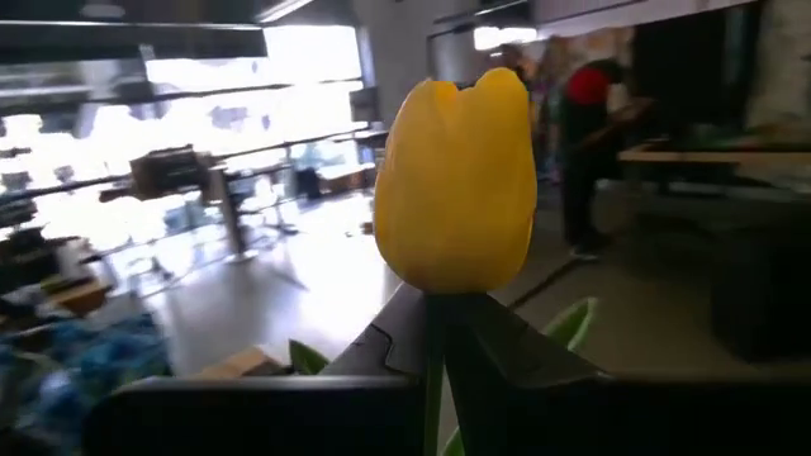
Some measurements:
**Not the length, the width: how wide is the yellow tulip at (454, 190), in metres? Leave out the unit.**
0.034

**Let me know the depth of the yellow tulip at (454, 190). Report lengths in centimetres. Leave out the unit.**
8.3

